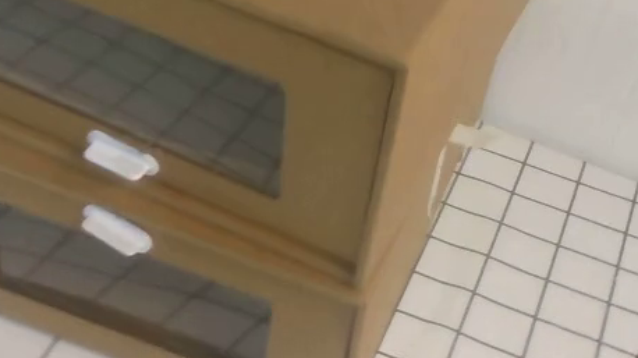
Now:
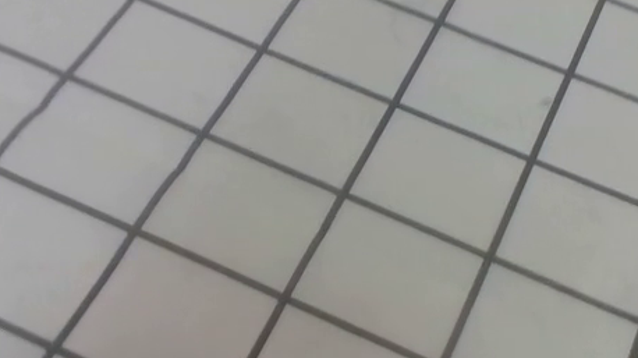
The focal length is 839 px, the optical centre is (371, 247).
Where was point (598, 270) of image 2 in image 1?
out of view
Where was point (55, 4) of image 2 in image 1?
out of view
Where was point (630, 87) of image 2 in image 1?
out of view
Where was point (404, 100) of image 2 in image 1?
out of view
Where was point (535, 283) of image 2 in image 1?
out of view
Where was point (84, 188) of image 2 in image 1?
out of view
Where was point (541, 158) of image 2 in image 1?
out of view
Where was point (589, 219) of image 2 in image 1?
out of view
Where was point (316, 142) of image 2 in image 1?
out of view
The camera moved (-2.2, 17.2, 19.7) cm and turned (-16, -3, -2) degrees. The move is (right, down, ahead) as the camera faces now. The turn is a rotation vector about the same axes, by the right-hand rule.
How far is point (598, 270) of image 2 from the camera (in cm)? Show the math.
Match in image 1: out of view, so can't triangulate
Estimated depth ≈ 25.0 cm
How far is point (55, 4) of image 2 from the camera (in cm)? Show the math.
Match in image 1: out of view, so can't triangulate
Estimated depth ≈ 28.1 cm
